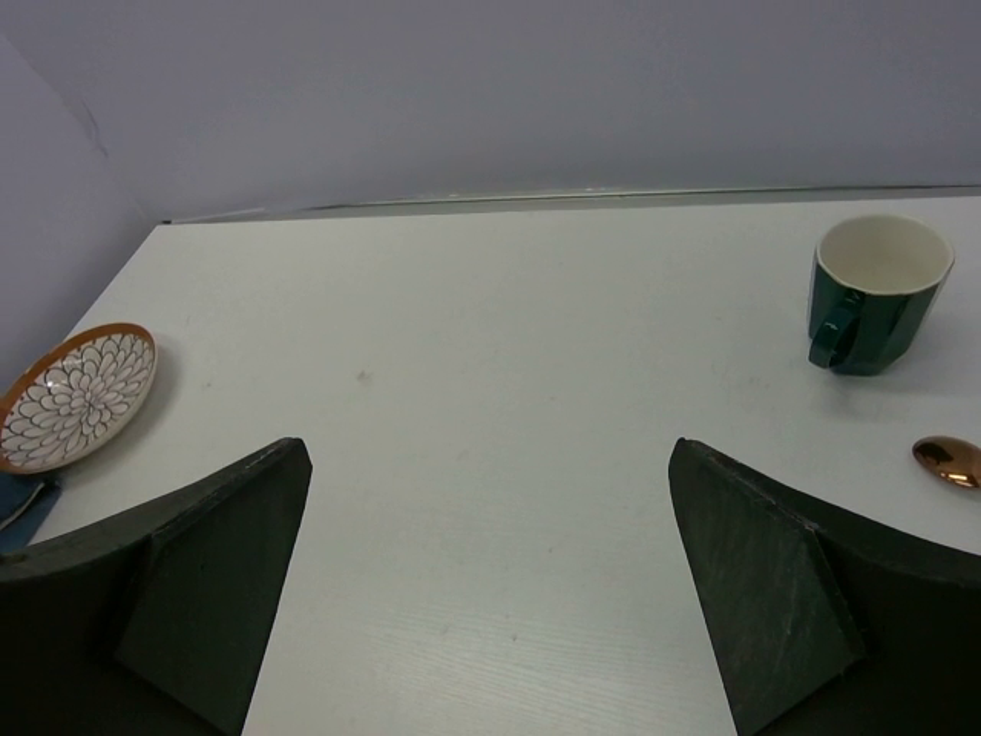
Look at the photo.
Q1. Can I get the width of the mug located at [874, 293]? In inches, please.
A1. 3.1

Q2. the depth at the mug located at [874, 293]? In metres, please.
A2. 0.395

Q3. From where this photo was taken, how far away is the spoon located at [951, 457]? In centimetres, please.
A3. 42.2

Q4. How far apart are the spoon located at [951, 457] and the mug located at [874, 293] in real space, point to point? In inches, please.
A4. 5.4

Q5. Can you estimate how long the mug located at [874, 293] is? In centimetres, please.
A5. 11.8

